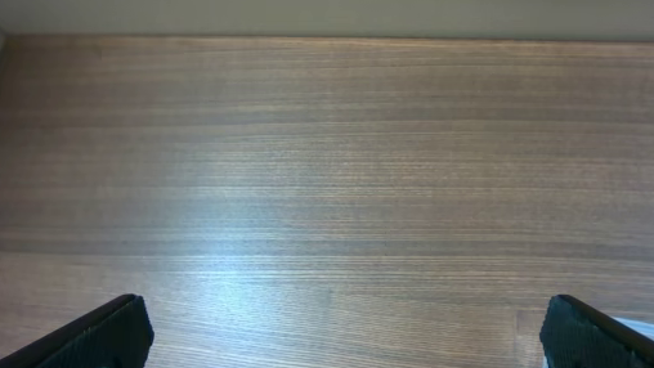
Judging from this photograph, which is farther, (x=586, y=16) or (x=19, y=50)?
(x=19, y=50)

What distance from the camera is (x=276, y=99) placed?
0.467m

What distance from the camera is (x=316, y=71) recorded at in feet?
1.541

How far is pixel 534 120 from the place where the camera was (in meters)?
0.408

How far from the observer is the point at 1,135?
0.516m

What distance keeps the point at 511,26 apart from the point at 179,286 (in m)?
0.429

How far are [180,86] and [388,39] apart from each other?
24.7 centimetres

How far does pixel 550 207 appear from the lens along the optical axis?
0.380 m

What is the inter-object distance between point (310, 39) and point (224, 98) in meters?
0.121

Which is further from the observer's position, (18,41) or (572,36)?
(18,41)

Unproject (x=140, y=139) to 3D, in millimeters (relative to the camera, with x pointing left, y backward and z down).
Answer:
(209, -480, -51)

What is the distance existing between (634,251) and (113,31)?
2.034ft

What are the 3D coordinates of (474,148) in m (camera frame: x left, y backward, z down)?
(-0.148, -0.410, -0.036)

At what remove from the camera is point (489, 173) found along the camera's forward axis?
400mm

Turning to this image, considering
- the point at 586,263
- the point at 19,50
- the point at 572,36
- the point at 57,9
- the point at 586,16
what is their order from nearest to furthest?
the point at 586,263
the point at 586,16
the point at 572,36
the point at 57,9
the point at 19,50

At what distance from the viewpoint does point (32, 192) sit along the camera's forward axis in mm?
483

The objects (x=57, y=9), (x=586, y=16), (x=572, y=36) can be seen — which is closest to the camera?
(x=586, y=16)

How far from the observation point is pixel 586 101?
0.405 m

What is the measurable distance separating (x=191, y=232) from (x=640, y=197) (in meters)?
0.434

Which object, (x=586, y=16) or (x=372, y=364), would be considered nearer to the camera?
(x=372, y=364)

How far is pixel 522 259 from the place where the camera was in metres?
0.371

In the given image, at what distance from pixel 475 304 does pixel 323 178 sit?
0.186 m

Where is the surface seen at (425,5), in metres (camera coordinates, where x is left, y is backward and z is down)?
(-0.100, -0.411, -0.181)
